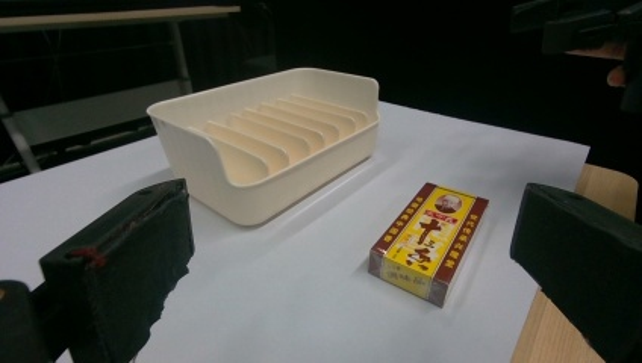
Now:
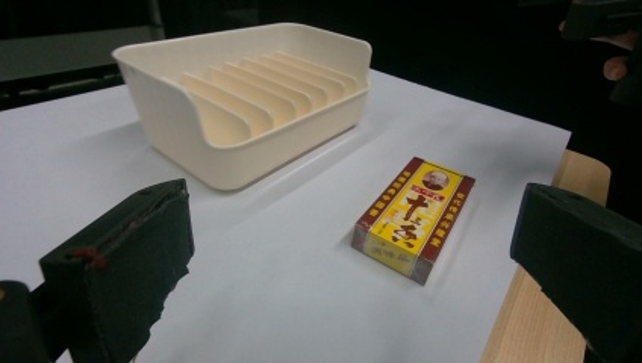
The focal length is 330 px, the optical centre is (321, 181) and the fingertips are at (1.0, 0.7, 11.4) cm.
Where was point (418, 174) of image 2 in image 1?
[431, 199]
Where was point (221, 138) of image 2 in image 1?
[242, 177]
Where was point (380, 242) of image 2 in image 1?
[395, 267]
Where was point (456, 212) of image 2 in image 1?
[470, 233]
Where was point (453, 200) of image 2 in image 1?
[466, 222]
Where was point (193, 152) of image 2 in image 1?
[217, 192]
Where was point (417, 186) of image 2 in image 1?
[429, 211]
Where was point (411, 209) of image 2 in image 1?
[424, 233]
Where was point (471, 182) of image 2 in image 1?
[484, 203]
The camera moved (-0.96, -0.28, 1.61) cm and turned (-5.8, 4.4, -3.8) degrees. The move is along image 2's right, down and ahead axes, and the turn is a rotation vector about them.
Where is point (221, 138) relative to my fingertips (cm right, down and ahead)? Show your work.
Match in image 1: (242, 177)
Lens distortion: small
Corrected for the turn = (242, 177) rotated by (5.8, -4.4, 3.8) degrees = (216, 137)
Disparity in x = 216 − 221 = -5 px, too small to triangulate
Depth by eye ≈ 29.0 cm
Right of the camera = (x − centre x) × depth / focal length = (221 − 321) × 29.0 / 330 = -8.8 cm
Down from the camera = (y − centre y) × depth / focal length = (138 − 181) × 29.0 / 330 = -3.8 cm
From the fingertips = (right, down, depth) − fingertips = (-8.8, -3.8, 29.0) − (1.0, 0.7, 11.4) = (-9.8, -4.5, 17.6) cm
If I closed now, would that point be between the fingertips? no
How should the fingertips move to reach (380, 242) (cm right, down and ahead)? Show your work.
Match in image 1: (395, 267)
Lens distortion: small
Corrected for the turn = (395, 267) rotated by (5.8, -4.4, 3.8) degrees = (363, 235)
Disparity in x = 363 − 380 = -17 px
Pixels from centre = 363 − 321 = 42 px
Depth = (focal length × move right − pixels from centre × move ahead) / disparity = (330 × (-0.96) − 42 × 1.61) / (-17) = (-316.8 − 67.62) / (-17) = -384.42 / (-17) = 22.6 cm
Right of the camera = (x − centre x) × depth / focal length = (380 − 321) × 22.6 / 330 = 4.0 cm
Down from the camera = (y − centre y) × depth / focal length = (242 − 181) × 22.6 / 330 = 4.2 cm
From the fingertips = (right, down, depth) − fingertips = (4.0, 4.2, 22.6) − (1.0, 0.7, 11.4) = (3.0, 3.5, 11.2) cm
If I closed now, would that point be between the fingertips? no
